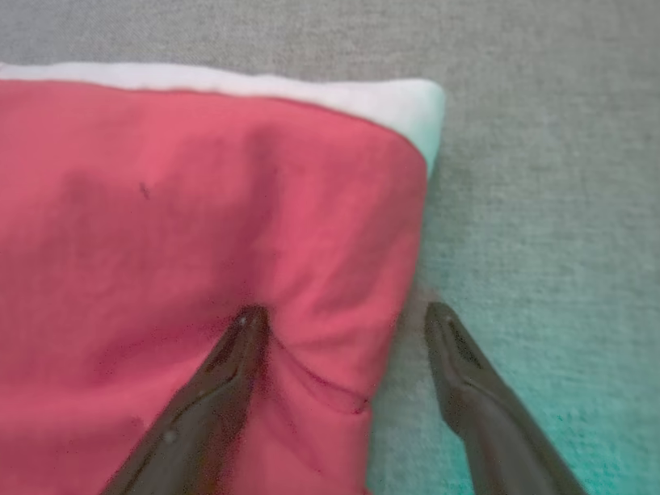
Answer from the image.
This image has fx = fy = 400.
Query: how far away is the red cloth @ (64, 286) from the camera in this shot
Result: Around 88mm.
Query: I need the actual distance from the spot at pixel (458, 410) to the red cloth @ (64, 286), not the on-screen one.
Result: approx 89mm
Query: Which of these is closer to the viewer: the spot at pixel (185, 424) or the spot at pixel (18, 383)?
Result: The closer one is the spot at pixel (185, 424).
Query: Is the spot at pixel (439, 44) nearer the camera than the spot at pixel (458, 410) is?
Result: no
